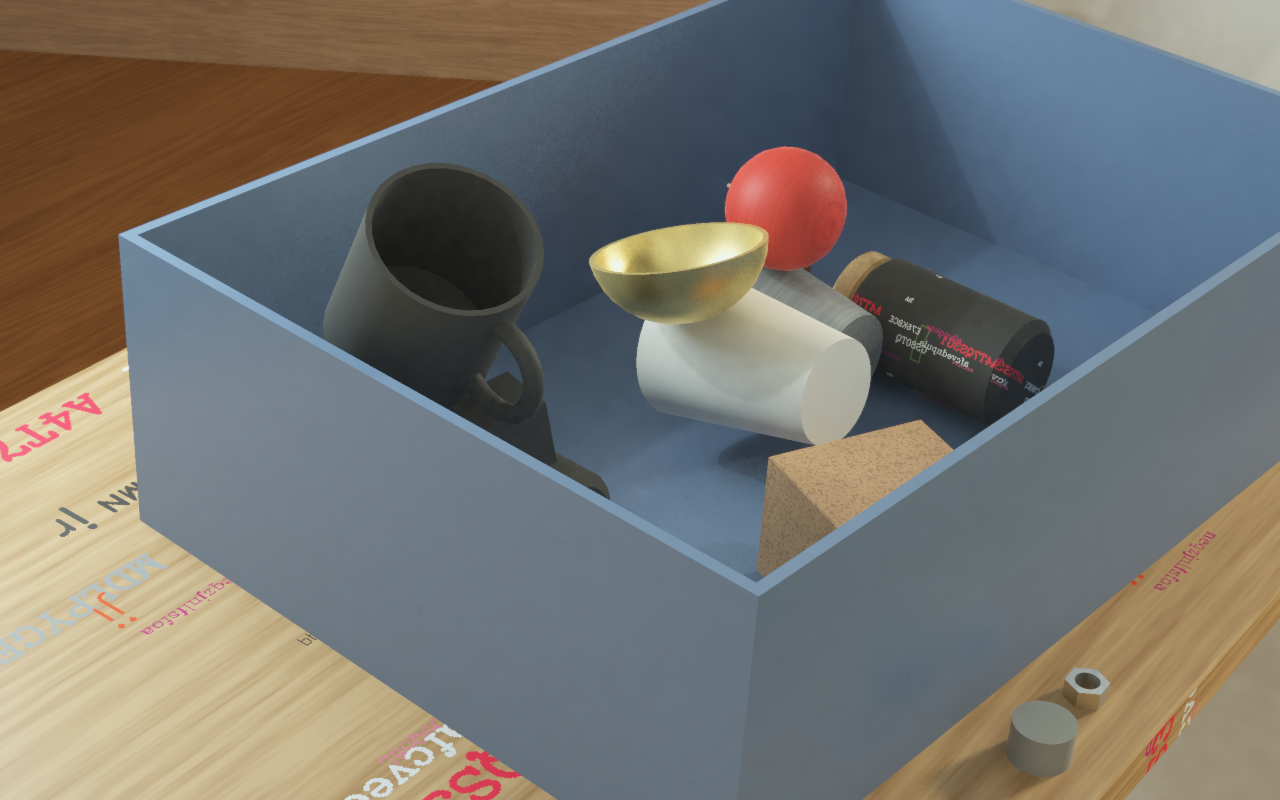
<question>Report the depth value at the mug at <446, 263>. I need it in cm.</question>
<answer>110.0 centimeters</answer>
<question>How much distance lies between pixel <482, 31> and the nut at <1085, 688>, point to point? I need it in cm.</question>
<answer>290.9 centimeters</answer>
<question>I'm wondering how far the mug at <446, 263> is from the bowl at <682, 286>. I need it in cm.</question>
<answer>12.0 centimeters</answer>
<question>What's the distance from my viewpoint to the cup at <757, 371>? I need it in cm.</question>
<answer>116.6 centimeters</answer>
